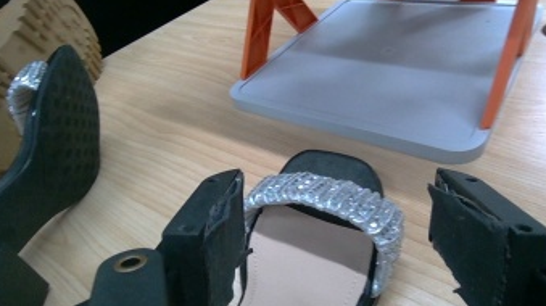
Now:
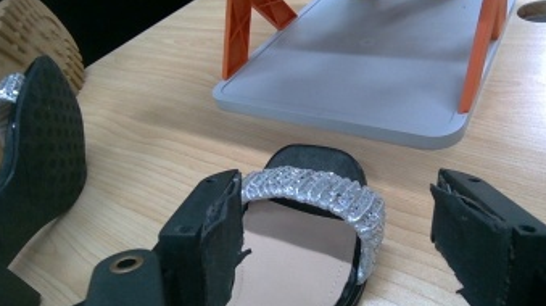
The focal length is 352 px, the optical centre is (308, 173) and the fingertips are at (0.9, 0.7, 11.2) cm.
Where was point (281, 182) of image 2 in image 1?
[300, 189]
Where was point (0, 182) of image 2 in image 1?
[17, 169]
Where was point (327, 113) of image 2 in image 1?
[346, 120]
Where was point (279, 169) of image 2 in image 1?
[298, 175]
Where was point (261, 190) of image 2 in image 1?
[280, 195]
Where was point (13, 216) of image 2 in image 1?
[27, 204]
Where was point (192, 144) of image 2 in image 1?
[207, 142]
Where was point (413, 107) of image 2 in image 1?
[433, 119]
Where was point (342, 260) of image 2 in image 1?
[357, 271]
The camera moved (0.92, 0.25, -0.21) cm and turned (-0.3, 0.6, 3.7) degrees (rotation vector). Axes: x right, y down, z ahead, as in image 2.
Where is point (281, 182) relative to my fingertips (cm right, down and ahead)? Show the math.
Match in image 1: (300, 189)
Lens distortion: small
With the camera's turn undone = (300, 189) rotated by (0.3, -0.6, -3.7) degrees = (297, 188)
Disparity in x = 297 - 281 = 16 px
Pixels from centre = 297 - 308 = -11 px
Depth = (focal length * move right - pixels from centre * move ahead) / disparity = (352 * 0.92 - (-11) * (-0.21)) / 16 = (323.84 - 2.31) / 16 = 321.53 / 16 = 20.1 cm
Right of the camera = (x - centre x) * depth / focal length = (281 - 308) * 20.1 / 352 = -1.5 cm
Down from the camera = (y - centre y) * depth / focal length = (182 - 173) * 20.1 / 352 = 0.5 cm
Offset = (right, down, depth) - fingertips = (-1.5, 0.5, 20.1) - (0.9, 0.7, 11.2) = (-2.4, -0.2, 8.9) cm
Is that point where the fingertips would close? no
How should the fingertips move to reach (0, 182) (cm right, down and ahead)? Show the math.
Match in image 1: (17, 169)
Lens distortion: small
With the camera's turn undone = (17, 169) rotated by (0.3, -0.6, -3.7) degrees = (11, 186)
Disparity in x = 11 - 0 = 11 px
Pixels from centre = 11 - 308 = -297 px
Depth = (focal length * move right - pixels from centre * move ahead) / disparity = (352 * 0.92 - (-297) * (-0.21)) / 11 = (323.84 - 62.37) / 11 = 261.47 / 11 = 23.8 cm
Right of the camera ~ -21.1 cm
Down from the camera ~ 0.7 cm
Offset = (right, down, depth) - fingertips = (-21.1, 0.7, 23.8) - (0.9, 0.7, 11.2) = (-22.0, 0.0, 12.6) cm
Is that point where the fingertips would close? no
